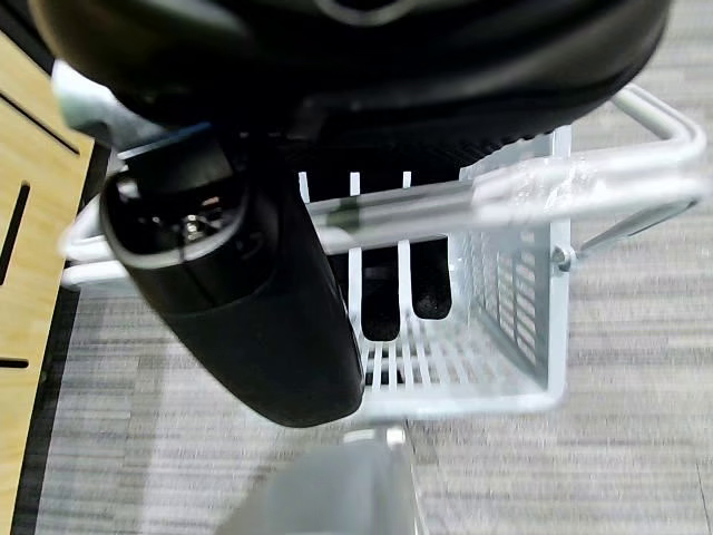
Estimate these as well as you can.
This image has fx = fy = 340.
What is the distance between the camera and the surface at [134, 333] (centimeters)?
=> ~72.0 cm.
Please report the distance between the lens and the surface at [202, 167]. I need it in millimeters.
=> ~52 mm.
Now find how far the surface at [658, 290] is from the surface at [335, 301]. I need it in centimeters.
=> ~76.3 cm.
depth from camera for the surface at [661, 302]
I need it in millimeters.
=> ~593 mm.
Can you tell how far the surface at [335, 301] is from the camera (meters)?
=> ~0.073 m.
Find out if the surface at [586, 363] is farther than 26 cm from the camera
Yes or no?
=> Yes.
